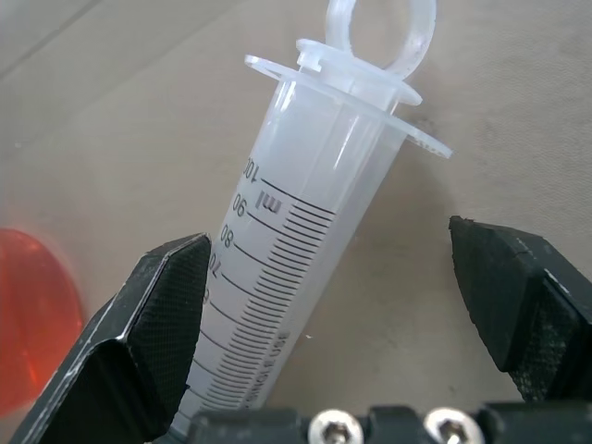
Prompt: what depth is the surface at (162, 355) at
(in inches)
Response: 2.7

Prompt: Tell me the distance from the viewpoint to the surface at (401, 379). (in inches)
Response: 4.1

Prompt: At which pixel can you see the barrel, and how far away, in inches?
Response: (296, 251), 3.5 inches

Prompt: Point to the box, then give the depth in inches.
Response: No box in view.

